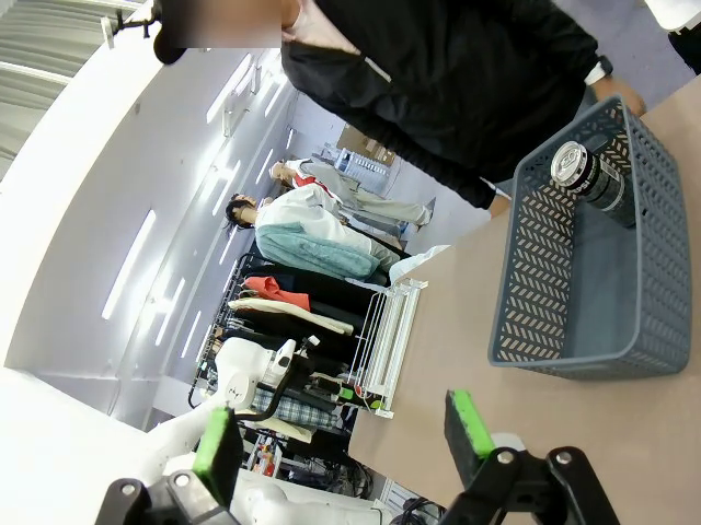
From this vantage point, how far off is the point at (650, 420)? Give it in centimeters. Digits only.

31.1

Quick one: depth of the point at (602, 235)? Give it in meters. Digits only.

0.473

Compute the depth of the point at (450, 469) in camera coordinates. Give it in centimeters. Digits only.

61.0

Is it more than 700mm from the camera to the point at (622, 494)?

no

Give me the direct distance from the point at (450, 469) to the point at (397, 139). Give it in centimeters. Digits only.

64.5

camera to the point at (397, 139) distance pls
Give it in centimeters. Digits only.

78.8

